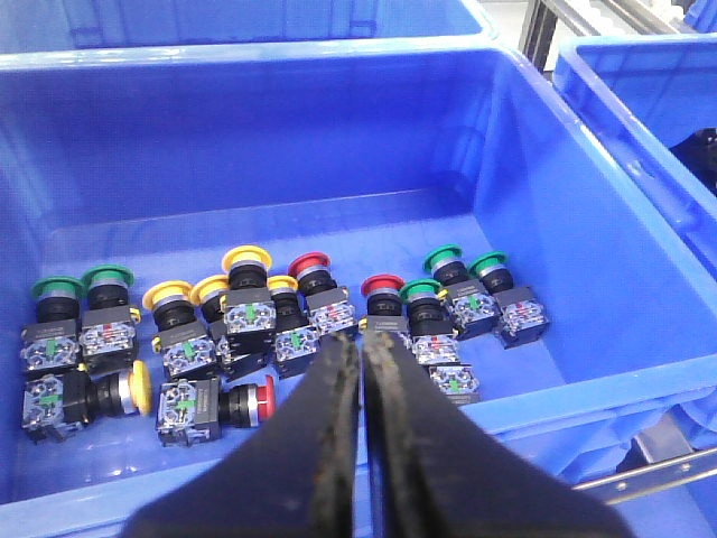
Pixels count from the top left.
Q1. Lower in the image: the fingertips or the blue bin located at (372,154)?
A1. The fingertips are lower in the image.

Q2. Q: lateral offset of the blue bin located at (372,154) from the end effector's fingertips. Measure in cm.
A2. I'd say 1.9 centimetres to the right.

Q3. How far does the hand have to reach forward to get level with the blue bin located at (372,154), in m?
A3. 0.422 metres ahead.

